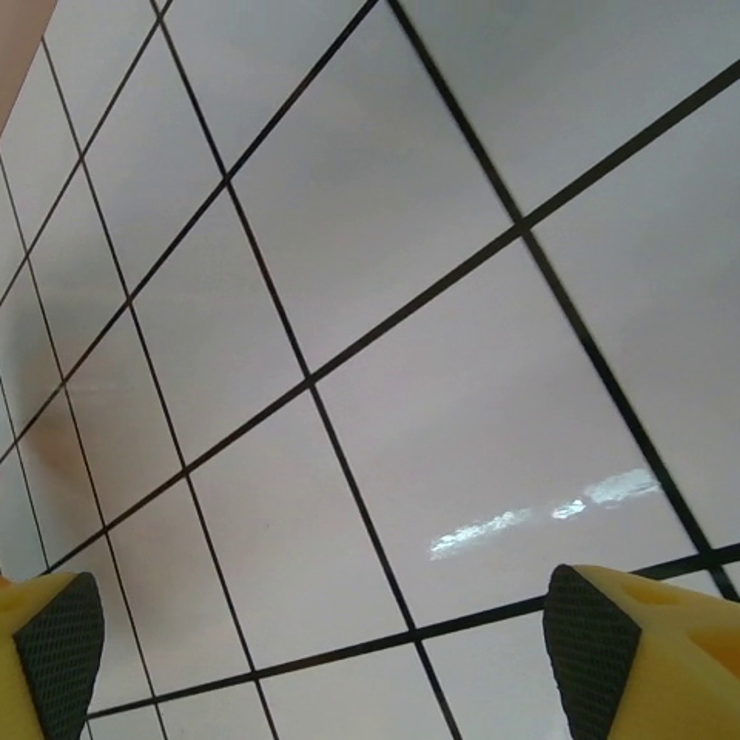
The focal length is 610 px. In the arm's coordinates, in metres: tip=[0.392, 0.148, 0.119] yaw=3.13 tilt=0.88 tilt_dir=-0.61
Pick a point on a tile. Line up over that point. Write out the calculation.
Tile: at (497, 461)
Spot straight below the gripper: (592, 491)
Gap right in the image ≈ -0.028 m
Gap up in the image ≈ 0.006 m
Image right, in the arm's axes = (cos(yaw), sin(yaw)) = (cos(3.13), sin(3.13)) = (-1.000, 0.012)
Image up, in the arm's axes = (-sin(yaw), cos(yaw)) = (-0.012, -1.000)
Move = gap right · image right + gap up · image up = -0.028 · (-1.000, 0.012) + 0.006 · (-0.012, -1.000) = (0.028, -0.006) m
Goal = tip + move = (0.392, 0.148) + (0.028, -0.006) = (0.420, 0.142) m
Distance to move = √(0.028² + (-0.006)²) = 0.029 m
Lined up already (within 0.02 m)? 0.029 ≥ 0.02, so no
